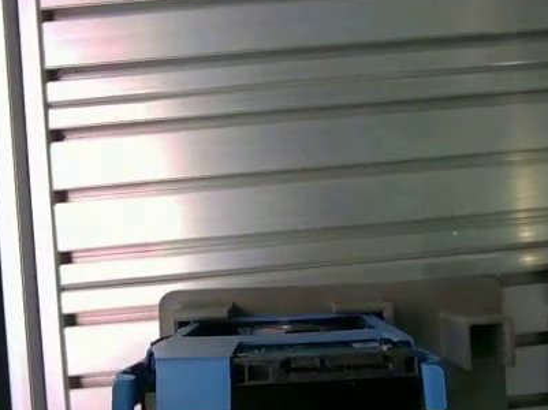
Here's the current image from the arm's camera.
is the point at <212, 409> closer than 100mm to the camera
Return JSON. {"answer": false}
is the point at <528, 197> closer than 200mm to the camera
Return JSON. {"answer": false}
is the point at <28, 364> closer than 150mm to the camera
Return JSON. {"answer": false}
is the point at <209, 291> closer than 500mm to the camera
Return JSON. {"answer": true}
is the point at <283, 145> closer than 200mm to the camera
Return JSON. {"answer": false}
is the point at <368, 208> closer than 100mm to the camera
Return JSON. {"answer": false}
